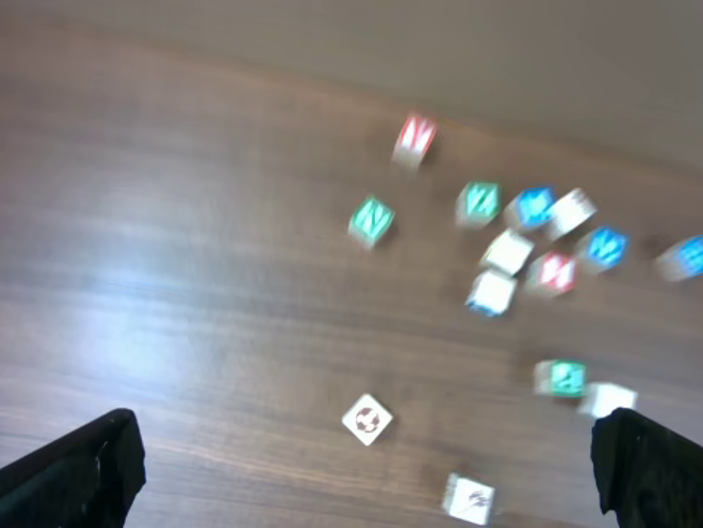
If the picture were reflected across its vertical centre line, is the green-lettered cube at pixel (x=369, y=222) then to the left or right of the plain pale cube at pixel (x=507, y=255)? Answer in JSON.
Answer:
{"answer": "right"}
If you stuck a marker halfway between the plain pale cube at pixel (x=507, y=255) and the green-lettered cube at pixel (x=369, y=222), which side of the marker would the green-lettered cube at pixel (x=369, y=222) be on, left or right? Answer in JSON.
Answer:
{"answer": "left"}
